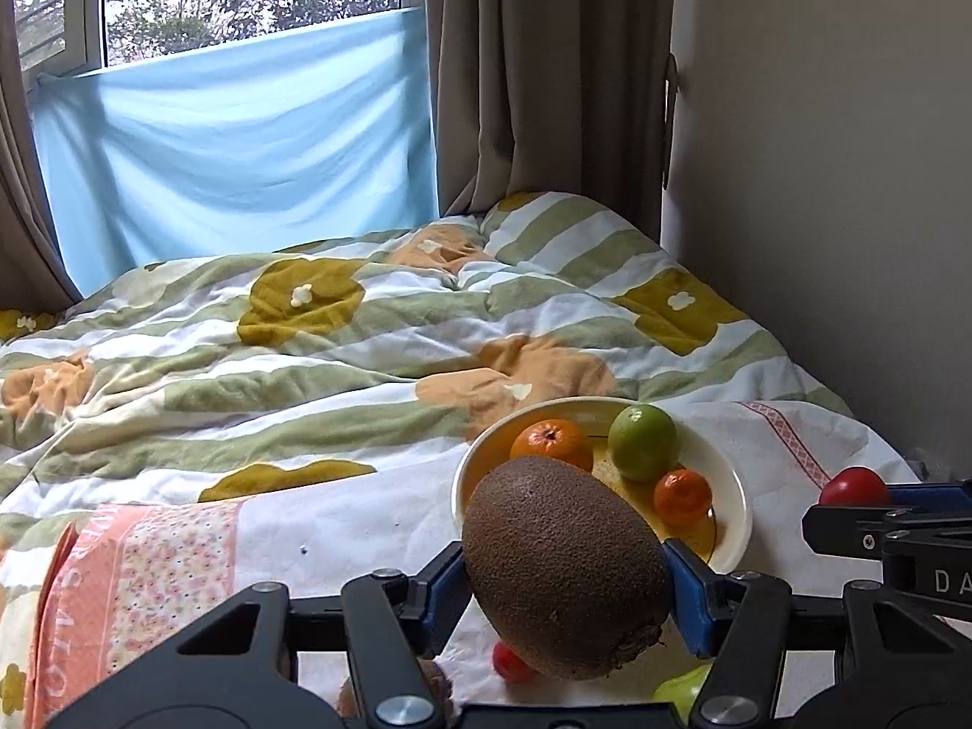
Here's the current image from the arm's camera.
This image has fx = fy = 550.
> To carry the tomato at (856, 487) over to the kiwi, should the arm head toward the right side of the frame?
no
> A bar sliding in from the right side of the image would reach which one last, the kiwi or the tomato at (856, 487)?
the kiwi
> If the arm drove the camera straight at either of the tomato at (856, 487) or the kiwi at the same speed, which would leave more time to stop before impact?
the tomato
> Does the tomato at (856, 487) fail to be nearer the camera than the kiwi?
yes
